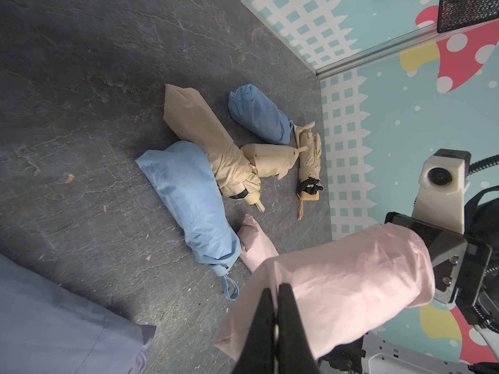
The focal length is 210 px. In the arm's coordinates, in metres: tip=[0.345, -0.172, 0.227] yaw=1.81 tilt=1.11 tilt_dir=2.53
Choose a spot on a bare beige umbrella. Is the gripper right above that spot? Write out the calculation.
Bare beige umbrella: pixel (188, 116)
Going straight down, the gripper lands at: (249, 294)
Error right in the picture ≈ 0.055 m, after correcting for the viewing angle (in raw pixels, the point is left of the landing spot)
Error up in the picture ≈ 0.149 m
Picture right, in the arm's axes = (cos(yaw), sin(yaw)) = (cos(1.81), sin(1.81)) = (-0.237, 0.972)
Picture up, in the arm's axes = (-sin(yaw), cos(yaw)) = (-0.972, -0.237)
Move = error right × picture right + error up × picture up = 0.055 × (-0.237, 0.972) + 0.149 × (-0.972, -0.237) = (-0.158, 0.018) m
New position = tip + move = (0.345, -0.172) + (-0.158, 0.018) = (0.187, -0.154) m
Length of the move = √((-0.158)² + 0.018²) = 0.159 m
Lined up (within 0.02 m)? 0.159 ≥ 0.02, so no
